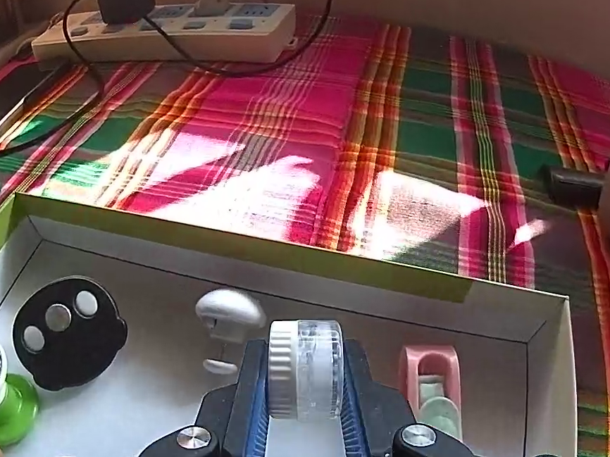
(1) If I tell someone to run a cable straight from the camera to one object, which needs less cable, the power strip or the white knob?
Solution: the white knob
(2) With a depth crop keeping only points farther than some threshold, which of the power strip or the pink tape dispenser could be kept while the other is removed?
Solution: the power strip
(3) Going sideways from the right border of the picture to the white ribbed cap at (306, 372), would the path cross the power strip's horizontal position?
Solution: no
(4) Someone directly in front of the camera, looking back at it, wants to face the pink tape dispenser. Should they turn right or left?
Solution: left
(5) To slide the pink tape dispenser to the horizontal centre of the photo, which way should it move, left or right?
Solution: left
(6) A curtain drawn sideways across the camera's view hides the white ribbed cap at (306, 372) sooner than the power strip. Was it drawn from the right or left?
Solution: right
